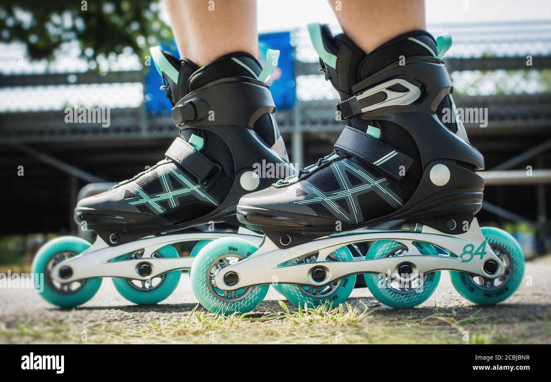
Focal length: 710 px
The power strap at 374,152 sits 80.1cm from the camera.
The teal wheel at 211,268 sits 79.1cm from the camera.
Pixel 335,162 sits 82.5cm from the camera.
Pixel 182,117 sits 93.0cm from the camera.
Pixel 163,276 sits 90.8cm from the camera.
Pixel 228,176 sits 93.5cm from the camera.
